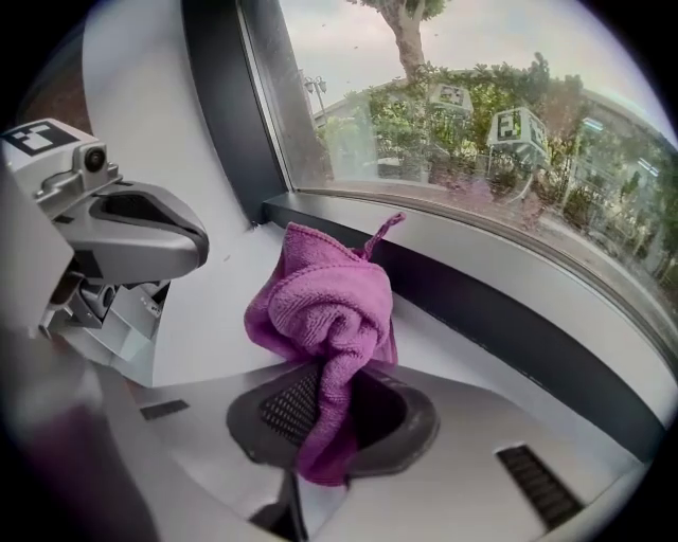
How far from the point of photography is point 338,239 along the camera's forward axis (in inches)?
6.75

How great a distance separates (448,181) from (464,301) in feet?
0.412

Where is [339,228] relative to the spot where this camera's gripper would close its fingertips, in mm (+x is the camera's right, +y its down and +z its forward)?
(9, -101, 52)

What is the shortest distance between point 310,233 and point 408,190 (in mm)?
148

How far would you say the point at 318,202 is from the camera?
0.225 meters

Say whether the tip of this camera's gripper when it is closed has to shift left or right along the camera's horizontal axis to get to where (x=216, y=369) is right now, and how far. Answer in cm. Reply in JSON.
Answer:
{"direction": "left", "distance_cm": 11.5}

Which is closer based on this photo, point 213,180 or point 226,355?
point 226,355

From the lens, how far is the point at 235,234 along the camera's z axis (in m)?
0.371

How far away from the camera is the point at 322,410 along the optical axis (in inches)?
3.30

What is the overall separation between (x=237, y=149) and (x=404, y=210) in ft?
1.166

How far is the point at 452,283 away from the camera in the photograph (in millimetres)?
89

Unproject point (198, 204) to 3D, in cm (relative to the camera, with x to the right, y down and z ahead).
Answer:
(-32.2, -16.3, 28.3)

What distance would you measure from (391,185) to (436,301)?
0.159 m

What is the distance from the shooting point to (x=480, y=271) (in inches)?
3.02

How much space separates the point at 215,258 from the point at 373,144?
0.382m

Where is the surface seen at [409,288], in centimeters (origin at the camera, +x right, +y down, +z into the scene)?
(5.8, 1.1, 12.4)

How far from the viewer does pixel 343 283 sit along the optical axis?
8.7 cm

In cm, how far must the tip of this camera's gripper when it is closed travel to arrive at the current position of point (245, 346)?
9.3

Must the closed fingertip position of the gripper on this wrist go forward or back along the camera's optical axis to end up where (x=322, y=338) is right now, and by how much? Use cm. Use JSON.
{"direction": "back", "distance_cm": 2.4}

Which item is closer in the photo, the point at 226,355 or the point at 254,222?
the point at 226,355

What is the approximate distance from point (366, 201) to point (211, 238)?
1.250 ft

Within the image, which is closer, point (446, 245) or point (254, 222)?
point (446, 245)

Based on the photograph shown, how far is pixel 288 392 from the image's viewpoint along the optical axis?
0.197ft

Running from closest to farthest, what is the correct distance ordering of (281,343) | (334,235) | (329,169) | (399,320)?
(281,343), (399,320), (334,235), (329,169)

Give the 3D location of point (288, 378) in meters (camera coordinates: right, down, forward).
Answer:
(-0.024, 0.050, 0.068)

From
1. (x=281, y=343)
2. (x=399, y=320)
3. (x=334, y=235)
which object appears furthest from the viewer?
(x=334, y=235)

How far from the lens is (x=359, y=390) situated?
0.261ft
